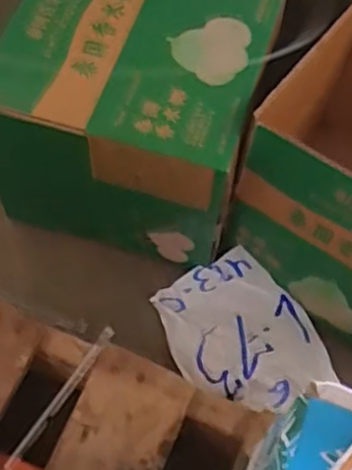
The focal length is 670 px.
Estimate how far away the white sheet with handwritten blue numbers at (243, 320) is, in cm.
83.5
